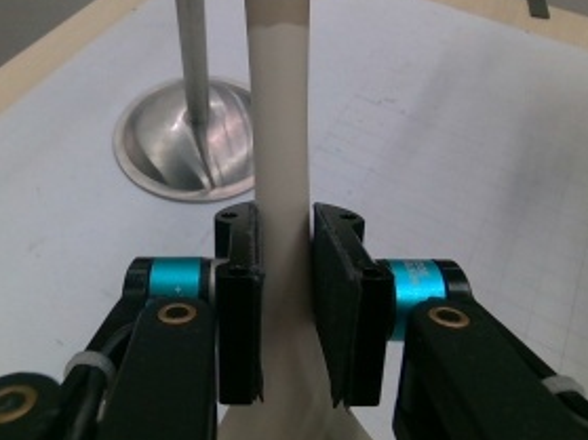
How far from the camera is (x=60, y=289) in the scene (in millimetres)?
296

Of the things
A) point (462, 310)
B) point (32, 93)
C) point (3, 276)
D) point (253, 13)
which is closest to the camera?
point (462, 310)

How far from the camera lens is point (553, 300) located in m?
0.34

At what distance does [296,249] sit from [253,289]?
35 mm

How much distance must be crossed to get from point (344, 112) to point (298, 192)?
33.5cm

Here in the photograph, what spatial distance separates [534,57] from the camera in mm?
498

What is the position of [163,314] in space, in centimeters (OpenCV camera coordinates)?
(-2.0, 1.4, 6.7)

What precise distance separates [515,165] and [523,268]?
0.333ft

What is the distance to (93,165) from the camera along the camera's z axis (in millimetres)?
358

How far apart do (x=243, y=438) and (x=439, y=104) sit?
1.321 feet

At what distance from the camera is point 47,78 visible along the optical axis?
40.9 cm

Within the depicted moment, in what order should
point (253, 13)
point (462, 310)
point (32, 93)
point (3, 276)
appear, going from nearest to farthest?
1. point (462, 310)
2. point (253, 13)
3. point (3, 276)
4. point (32, 93)

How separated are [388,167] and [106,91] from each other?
26.4cm

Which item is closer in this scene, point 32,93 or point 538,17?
point 32,93

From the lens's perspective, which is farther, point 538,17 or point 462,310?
point 538,17

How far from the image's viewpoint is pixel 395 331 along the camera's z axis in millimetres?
82

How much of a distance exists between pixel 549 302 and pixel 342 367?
307 mm

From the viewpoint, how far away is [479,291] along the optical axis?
0.33 meters

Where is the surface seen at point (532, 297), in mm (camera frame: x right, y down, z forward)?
(164, 54, 338)

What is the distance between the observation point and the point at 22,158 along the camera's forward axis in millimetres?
353

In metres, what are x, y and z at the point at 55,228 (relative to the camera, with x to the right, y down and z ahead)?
(-0.178, 0.006, 0.322)

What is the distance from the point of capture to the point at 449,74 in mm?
469
